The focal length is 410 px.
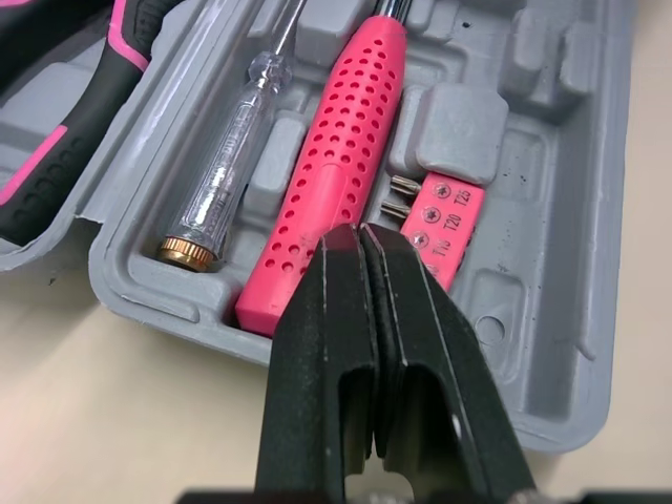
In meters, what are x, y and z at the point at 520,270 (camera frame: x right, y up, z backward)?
(0.049, -0.005, -0.108)

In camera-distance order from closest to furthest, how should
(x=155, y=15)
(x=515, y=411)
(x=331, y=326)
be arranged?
(x=331, y=326), (x=515, y=411), (x=155, y=15)

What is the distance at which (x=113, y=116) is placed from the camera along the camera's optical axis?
114 mm

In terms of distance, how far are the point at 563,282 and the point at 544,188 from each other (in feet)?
0.106

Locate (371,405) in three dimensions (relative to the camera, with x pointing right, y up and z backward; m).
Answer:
(0.005, -0.023, -0.060)

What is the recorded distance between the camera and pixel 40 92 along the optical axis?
12.9 centimetres

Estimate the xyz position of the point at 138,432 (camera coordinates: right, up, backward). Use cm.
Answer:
(-4.9, -4.5, -10.0)

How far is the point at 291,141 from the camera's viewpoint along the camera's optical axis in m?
0.118

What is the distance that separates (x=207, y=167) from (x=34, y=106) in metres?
0.066

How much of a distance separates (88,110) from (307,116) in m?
0.062

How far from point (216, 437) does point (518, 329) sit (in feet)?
0.261

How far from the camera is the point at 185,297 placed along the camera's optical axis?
92mm

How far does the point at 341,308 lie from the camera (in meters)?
0.064

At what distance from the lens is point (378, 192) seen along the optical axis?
11.5 cm

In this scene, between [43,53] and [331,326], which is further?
[43,53]

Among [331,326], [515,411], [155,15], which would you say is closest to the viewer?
[331,326]

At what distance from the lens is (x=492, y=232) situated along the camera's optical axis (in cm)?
11.3

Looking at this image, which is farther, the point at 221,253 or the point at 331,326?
the point at 221,253

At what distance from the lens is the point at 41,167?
0.105 m

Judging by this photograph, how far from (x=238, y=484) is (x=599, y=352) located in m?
0.087

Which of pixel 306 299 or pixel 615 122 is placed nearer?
pixel 306 299

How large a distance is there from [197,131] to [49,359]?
73 mm

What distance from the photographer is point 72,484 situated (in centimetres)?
9.7
